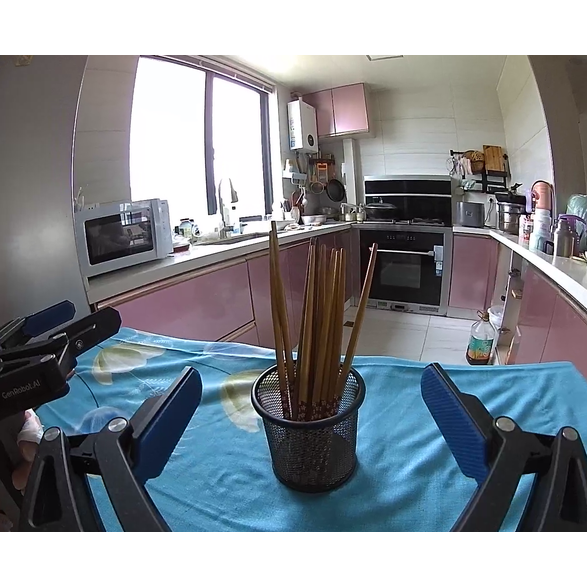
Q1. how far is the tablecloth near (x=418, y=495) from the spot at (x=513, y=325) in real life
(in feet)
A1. Approx. 5.3 feet.

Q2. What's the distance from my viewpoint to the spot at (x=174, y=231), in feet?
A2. Approx. 5.1 feet.

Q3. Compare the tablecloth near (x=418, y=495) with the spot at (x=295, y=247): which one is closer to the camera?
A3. The tablecloth near (x=418, y=495).

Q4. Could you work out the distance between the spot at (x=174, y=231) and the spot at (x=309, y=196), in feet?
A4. Approx. 5.2 feet.

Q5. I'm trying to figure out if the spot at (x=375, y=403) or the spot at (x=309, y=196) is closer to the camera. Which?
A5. The spot at (x=375, y=403).

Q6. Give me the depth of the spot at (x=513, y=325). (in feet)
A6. Approx. 4.0 feet.

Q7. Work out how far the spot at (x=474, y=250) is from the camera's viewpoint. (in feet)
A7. Approx. 6.0 feet.

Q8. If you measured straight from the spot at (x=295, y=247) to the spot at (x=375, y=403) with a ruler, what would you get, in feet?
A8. Approx. 4.5 feet.

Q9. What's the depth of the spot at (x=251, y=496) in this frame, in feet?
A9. Approx. 0.6 feet.

